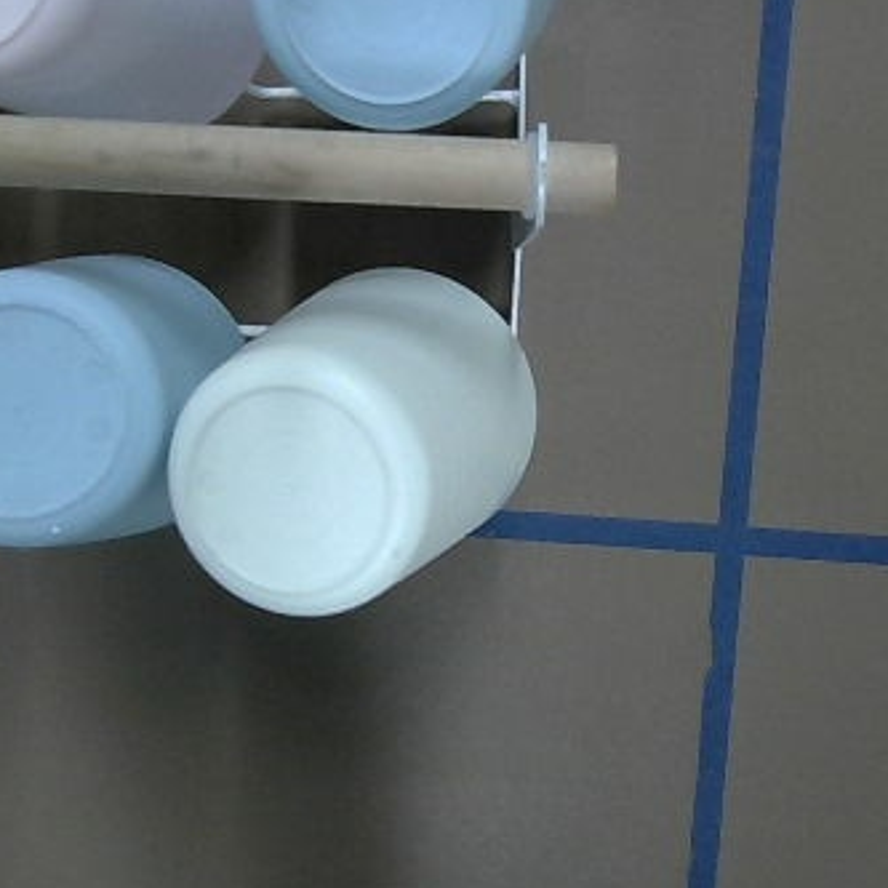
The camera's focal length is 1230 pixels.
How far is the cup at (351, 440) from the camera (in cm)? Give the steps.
Physical span ≈ 5.9 cm
Edges: (273, 326), (431, 557)
Apparent span = √((431 - 273)² + (557 - 326)²) = 280 px
Distance = focal length × physical span / apparent span = 1230 × 5.9 / 280 = 25.9 cm
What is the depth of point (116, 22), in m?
0.262
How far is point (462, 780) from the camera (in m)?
0.419
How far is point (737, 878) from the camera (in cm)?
42.3
